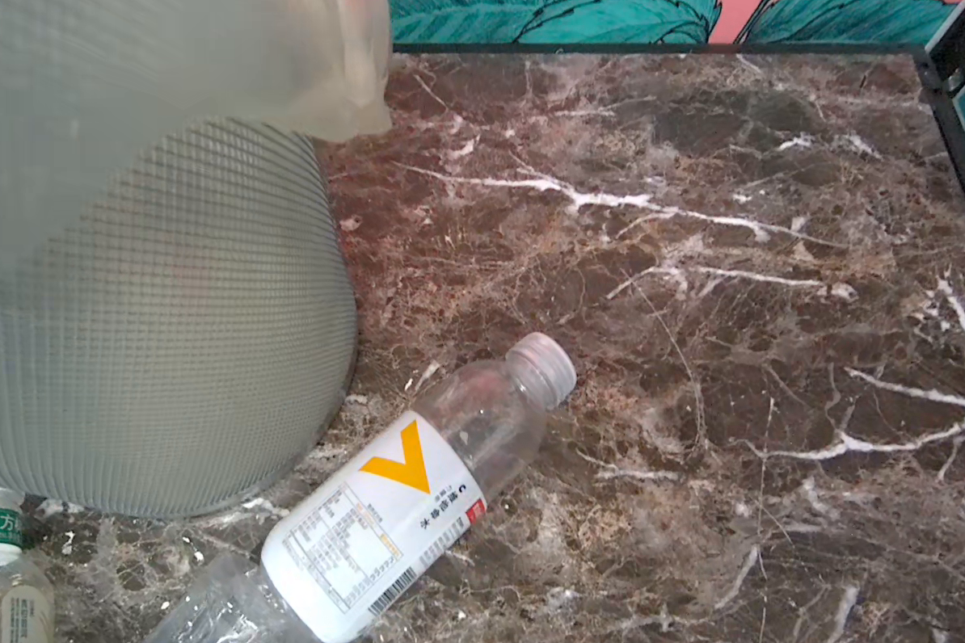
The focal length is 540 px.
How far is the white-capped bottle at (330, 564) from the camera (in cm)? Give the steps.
Real size ≈ 6.2 cm
Edge pixels: (285, 517), (378, 613)
Apparent size = √((378 - 285)² + (613 - 517)²) = 134 px
Distance = focal length · real size / apparent size = 540 · 6.2 / 134 = 25.0 cm
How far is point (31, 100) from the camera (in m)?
0.095
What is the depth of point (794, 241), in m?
0.386
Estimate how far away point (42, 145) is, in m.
0.098
